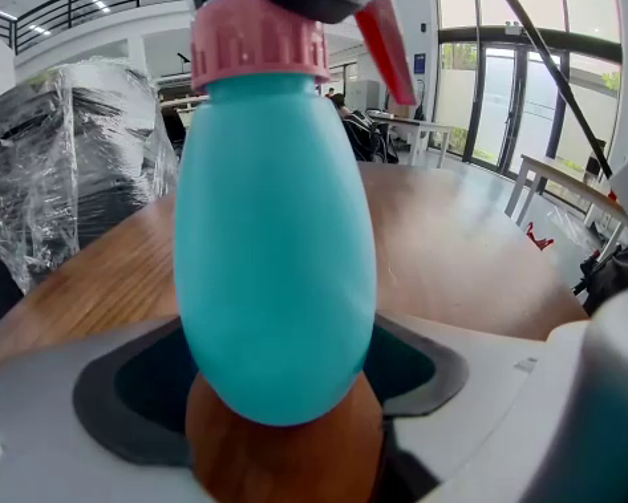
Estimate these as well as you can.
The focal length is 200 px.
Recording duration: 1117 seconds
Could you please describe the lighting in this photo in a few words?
Bright, with daylight from outside
So how far away from us is the surface at [154, 182] in this picture? Tell me briefly.
Maybe 0.376 metres.
From where this photo was taken, how far away is the surface at [252, 374]? Tell me briefly.
Estimated at 0.058 metres.
Looking at this photo, would you say the surface at [153, 64] is nearer to the camera than the pink threaded collar at [256, 41]?
No.
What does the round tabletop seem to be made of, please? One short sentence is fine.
The tabletop seems to be made of brown wood or a wood-look material.
How far does the teal spray bottle at [274, 268] lie from the point of view of this shot? Tell me briefly.
Depth: 0.046 metres.
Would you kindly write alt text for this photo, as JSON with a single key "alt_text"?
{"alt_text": "A teal spray bottle with a pink collar and red trigger, seen close up above a round brown table in a bright room."}
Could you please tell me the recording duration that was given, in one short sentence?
The recording duration is 1117 seconds.
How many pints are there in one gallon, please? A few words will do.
Eight pints
